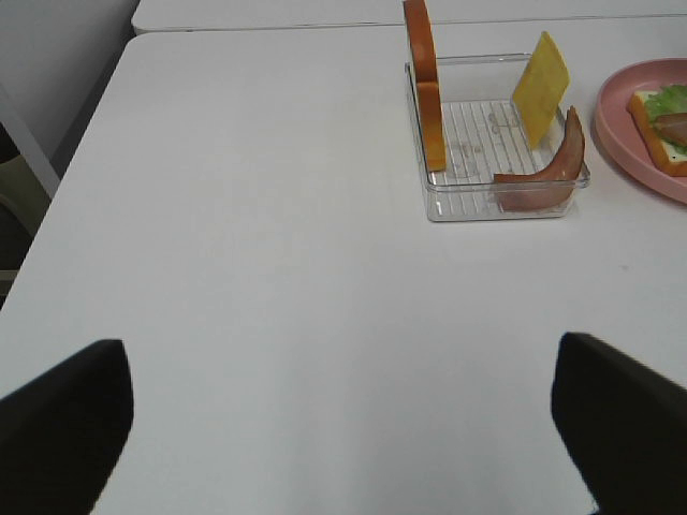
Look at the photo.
Q: camera to pixel (43, 421) distance pls
Reply in plain English.
A: About 88 millimeters from the camera.
Q: I'd like the distance from the camera to pixel (628, 284). Reply in plain English.
A: The camera is 424 millimeters from pixel (628, 284).
Q: does the camera sit more than 500 millimeters from pixel (250, 402)
A: nope
Q: Range to pixel (654, 483)? Reply in plain English.
A: It's about 88 millimeters away.
Q: Between pixel (601, 384) and pixel (160, 315), what's the distance? Reply in plain English.
A: My estimate is 371 millimeters.
Q: I want to know how far pixel (601, 384) is from the camera. Reply in plain English.
A: It's 102 millimeters away.
Q: From where this photo was taken, how far away is pixel (160, 315)? Reply in plain English.
A: Roughly 417 millimeters from the viewpoint.
